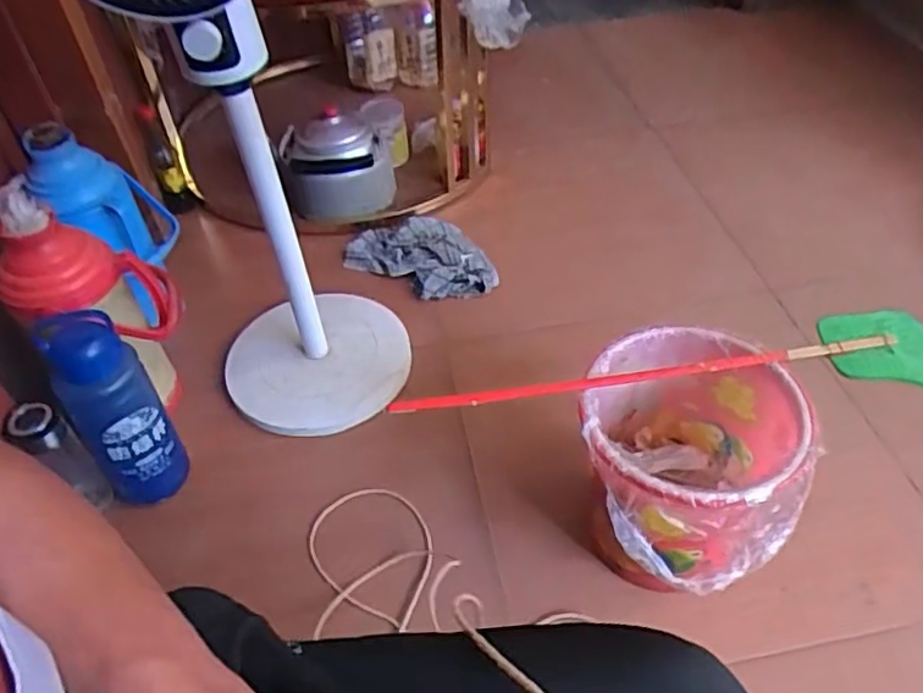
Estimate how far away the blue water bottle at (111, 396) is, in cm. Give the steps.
Opposite edges: (63, 313), (163, 500)
True size ≈ 27.5 cm
Size in pixels = √((163 - 63)² + (500 - 313)²) = 212 px
Focal length ≈ 720 px
Depth = focal length · true size / size in pixels = 720 · 27.5 / 212 = 93.4 cm
